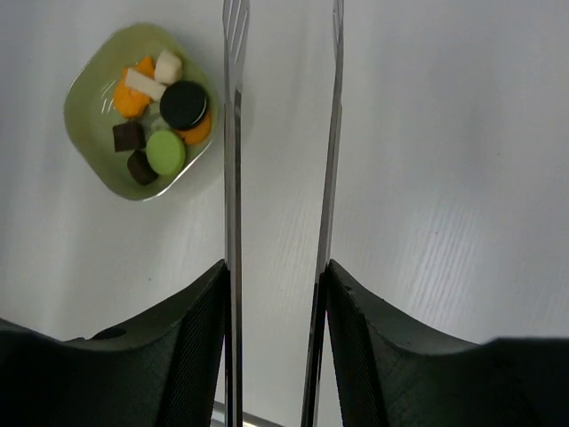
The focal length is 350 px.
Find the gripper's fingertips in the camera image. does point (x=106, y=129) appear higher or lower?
higher

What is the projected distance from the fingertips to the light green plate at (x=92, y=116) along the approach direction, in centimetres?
around 22.5 cm

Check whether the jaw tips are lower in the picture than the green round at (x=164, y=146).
yes

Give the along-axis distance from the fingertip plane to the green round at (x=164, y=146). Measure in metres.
around 0.187 m

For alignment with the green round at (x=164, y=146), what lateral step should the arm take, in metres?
left 0.111 m

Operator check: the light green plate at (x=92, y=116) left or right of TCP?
left

